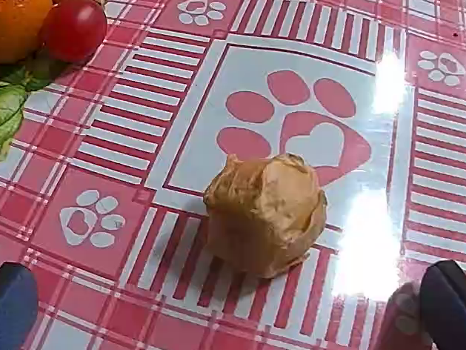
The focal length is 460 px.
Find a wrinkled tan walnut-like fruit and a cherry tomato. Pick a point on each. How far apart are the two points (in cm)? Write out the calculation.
Wrinkled tan walnut-like fruit: pixel (265, 206), depth ≈ 9.7 cm
Cherry tomato: pixel (75, 25), depth ≈ 15.0 cm
Offset in the image plane ≈ 8.2 cm
Depth offset = 15.0 - 9.7 = 5.3 cm
Distance = √(offset in the image plane² + depth offset²) = √(8.2² + 5.3²) = 9.8 cm
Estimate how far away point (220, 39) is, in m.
0.17
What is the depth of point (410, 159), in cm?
13.6
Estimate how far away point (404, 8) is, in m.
0.18
